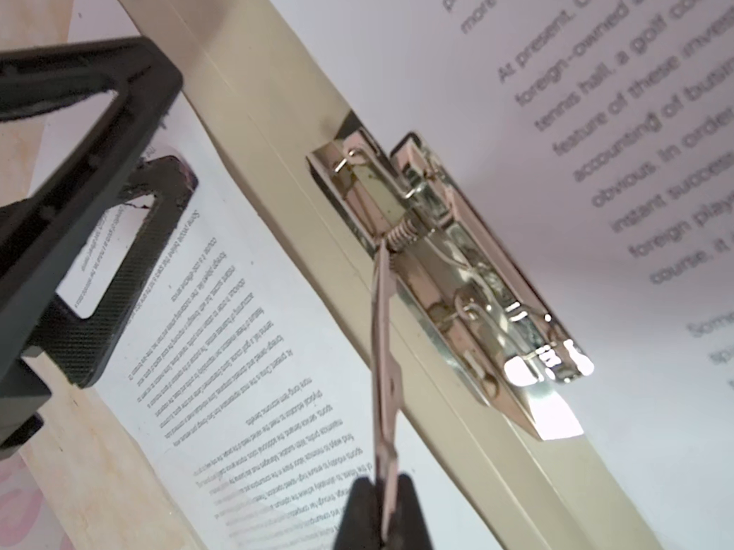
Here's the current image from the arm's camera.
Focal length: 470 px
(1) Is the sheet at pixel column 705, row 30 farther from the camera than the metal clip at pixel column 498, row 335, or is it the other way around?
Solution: the metal clip
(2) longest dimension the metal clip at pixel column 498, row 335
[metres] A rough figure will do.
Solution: 0.10 metres
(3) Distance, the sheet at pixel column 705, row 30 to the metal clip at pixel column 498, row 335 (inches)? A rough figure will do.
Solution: 3 inches
